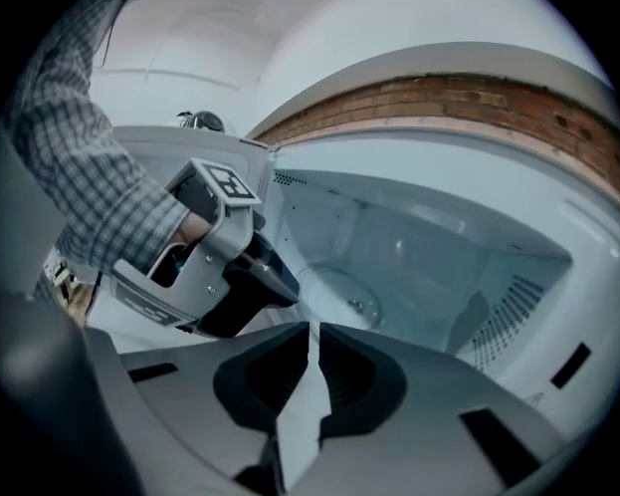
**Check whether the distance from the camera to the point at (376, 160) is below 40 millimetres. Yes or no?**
No

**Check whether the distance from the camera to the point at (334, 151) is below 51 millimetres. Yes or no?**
No

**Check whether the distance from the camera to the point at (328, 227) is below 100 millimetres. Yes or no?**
No

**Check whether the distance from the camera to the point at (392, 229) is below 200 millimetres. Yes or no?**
No

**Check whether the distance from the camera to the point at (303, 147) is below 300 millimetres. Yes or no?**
Yes

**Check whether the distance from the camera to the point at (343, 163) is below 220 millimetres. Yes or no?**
Yes

